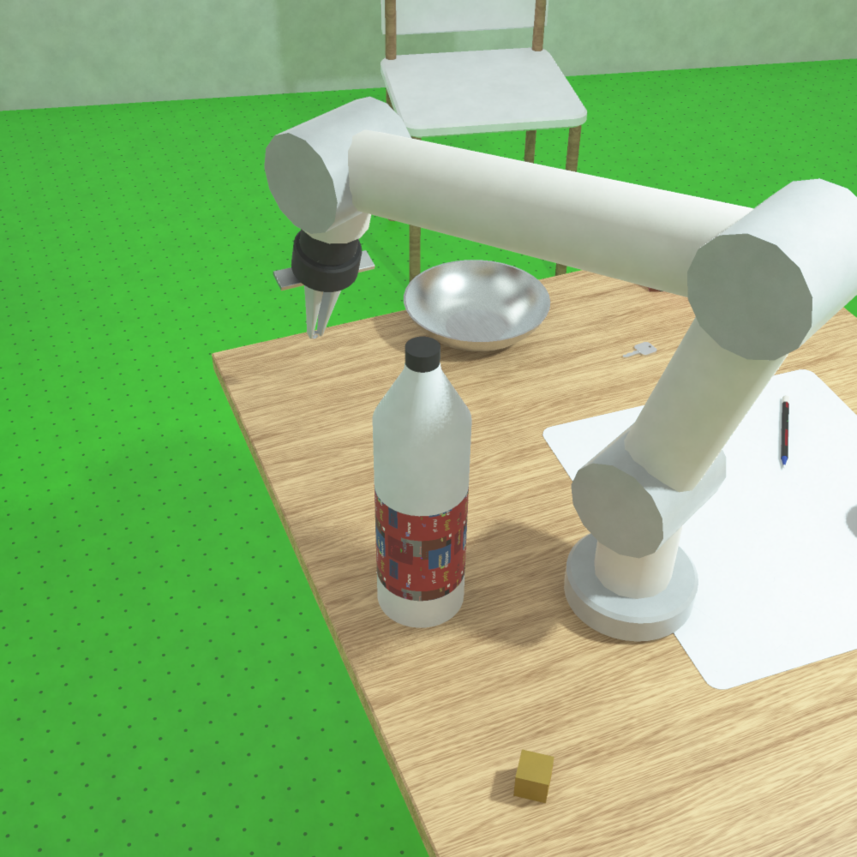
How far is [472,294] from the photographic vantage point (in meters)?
1.541

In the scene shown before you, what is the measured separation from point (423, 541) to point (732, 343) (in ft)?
1.134

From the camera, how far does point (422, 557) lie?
3.426 feet

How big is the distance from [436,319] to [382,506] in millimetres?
530

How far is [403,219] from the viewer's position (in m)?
1.033

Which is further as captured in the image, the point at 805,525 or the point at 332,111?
the point at 805,525

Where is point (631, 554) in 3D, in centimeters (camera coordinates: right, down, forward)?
(18.6, 11.5, 102.8)

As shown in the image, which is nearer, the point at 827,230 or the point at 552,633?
the point at 827,230

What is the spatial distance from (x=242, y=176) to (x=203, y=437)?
118.4 cm

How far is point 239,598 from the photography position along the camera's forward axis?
2.068 meters

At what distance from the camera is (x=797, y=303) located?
779mm

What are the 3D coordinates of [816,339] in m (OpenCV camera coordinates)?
(0.515, -0.118, 1.489)

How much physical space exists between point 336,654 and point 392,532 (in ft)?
3.254

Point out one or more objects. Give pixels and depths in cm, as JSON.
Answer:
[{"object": "key", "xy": [642, 350], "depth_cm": 146.2}, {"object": "bowl", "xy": [476, 304], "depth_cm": 153.5}]

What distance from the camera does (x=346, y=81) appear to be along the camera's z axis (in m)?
3.772

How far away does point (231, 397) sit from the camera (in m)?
1.386

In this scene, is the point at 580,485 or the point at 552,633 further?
the point at 552,633

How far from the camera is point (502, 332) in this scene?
148.7 cm
